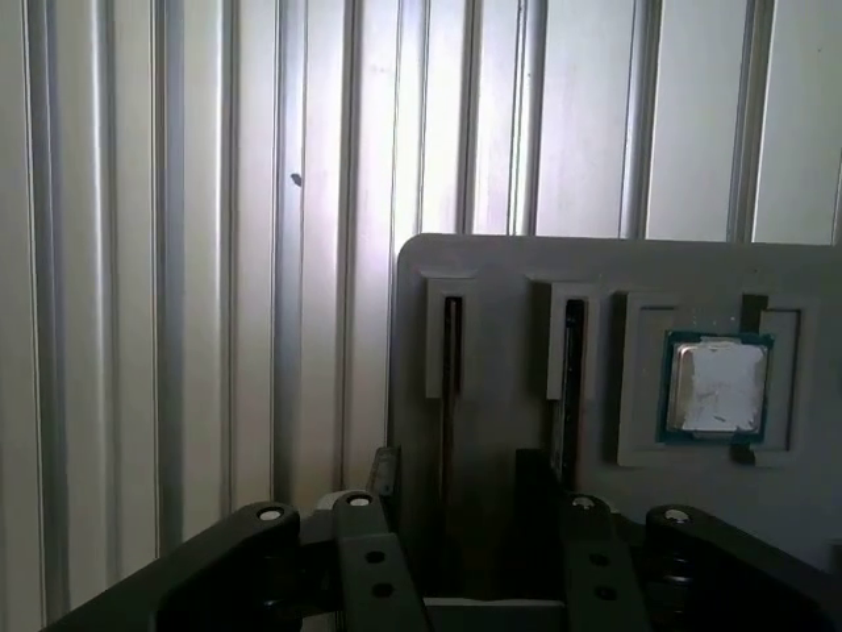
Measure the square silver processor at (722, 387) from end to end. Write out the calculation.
True span: about 3.3 cm
Endpoints: (669, 383), (764, 391)
Span in the image = sqrt((764 - 669)^2 + (391 - 383)^2) = 95 px
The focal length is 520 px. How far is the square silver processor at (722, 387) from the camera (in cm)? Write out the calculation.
Distance = focal length * true span / span in the image = 520 * 3.3 / 95 = 18.1 cm
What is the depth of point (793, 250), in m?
0.18
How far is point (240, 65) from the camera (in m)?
0.17
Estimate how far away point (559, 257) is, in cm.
17.2
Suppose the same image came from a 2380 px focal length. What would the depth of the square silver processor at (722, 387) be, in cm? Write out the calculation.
Distance = focal length * true span / span in the image = 2380 * 3.3 / 95 = 82.7 cm
